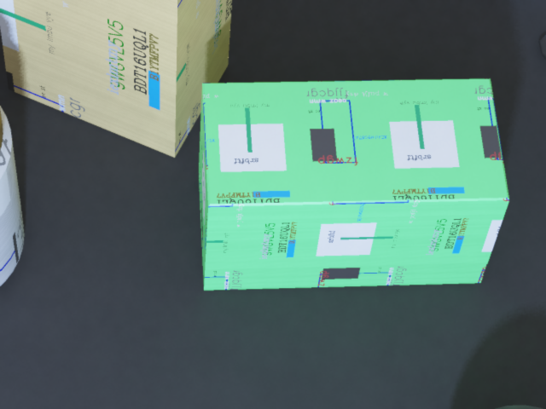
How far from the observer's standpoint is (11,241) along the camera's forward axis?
2.484 ft

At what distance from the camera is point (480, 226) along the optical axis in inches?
29.43

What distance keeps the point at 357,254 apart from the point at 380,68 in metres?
0.133

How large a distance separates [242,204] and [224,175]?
17mm

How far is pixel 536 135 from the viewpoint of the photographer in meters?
0.841

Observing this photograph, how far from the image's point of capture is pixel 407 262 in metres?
0.772

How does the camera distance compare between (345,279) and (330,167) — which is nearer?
(330,167)

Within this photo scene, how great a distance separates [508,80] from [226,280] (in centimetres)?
19.1

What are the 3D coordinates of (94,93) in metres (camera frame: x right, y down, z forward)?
(-0.086, -0.053, 0.804)

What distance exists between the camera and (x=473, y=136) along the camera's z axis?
74.5cm

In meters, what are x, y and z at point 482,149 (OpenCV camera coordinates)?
(0.093, -0.024, 0.741)

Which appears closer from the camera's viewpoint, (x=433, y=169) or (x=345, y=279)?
(x=433, y=169)

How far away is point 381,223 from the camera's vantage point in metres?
0.740

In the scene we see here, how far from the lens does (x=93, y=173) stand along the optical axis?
814 millimetres

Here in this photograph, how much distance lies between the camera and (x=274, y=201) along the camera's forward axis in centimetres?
72.1

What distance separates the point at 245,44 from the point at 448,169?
0.551ft

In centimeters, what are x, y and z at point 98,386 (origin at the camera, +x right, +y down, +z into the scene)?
(-7.9, 8.2, 75.5)

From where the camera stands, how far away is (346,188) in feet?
2.383

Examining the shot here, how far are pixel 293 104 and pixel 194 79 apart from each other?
0.069 m

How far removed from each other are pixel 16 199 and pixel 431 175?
0.185 meters
